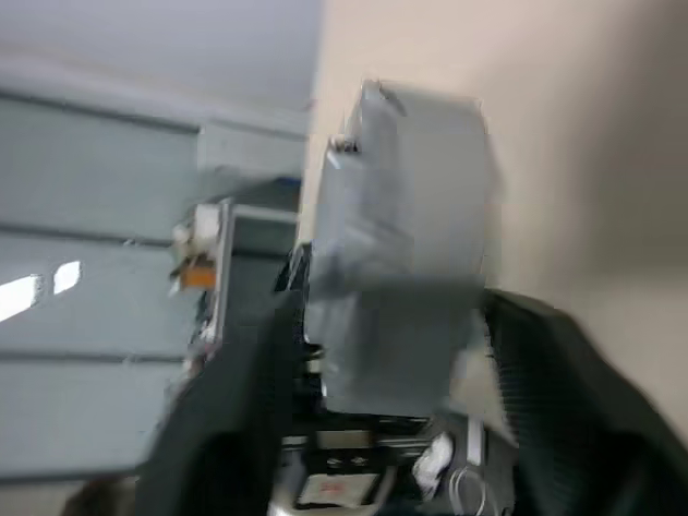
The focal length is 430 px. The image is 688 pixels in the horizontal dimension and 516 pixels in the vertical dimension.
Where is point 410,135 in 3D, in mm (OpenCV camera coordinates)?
(14, -25, 88)

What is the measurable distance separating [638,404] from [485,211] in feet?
0.13

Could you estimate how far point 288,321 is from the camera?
86mm

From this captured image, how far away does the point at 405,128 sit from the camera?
0.09 m

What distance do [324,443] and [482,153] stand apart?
0.438 feet

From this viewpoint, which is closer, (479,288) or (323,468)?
(479,288)

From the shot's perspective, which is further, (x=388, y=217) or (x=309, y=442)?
(x=309, y=442)

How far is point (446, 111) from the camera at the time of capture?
0.09 meters

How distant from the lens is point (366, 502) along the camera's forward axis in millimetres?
192

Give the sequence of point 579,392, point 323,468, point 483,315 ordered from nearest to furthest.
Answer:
point 579,392 < point 483,315 < point 323,468

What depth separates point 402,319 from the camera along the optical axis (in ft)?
0.29

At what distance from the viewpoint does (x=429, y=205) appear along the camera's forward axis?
8.4 cm

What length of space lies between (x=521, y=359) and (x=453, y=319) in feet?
0.05

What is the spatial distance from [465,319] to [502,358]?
0.41 inches

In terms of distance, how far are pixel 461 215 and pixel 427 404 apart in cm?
4.4

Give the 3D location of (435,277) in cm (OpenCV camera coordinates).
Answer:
(1.8, 0.4, 8.5)

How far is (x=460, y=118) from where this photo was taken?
92mm

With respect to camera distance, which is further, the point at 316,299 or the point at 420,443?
the point at 420,443

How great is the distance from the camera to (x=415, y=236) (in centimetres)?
8.3

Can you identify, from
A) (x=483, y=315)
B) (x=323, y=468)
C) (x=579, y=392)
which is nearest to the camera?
(x=579, y=392)

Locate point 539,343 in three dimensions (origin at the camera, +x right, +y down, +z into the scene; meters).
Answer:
(0.035, 0.015, 0.075)

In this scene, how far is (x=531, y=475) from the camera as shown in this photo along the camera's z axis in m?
0.07
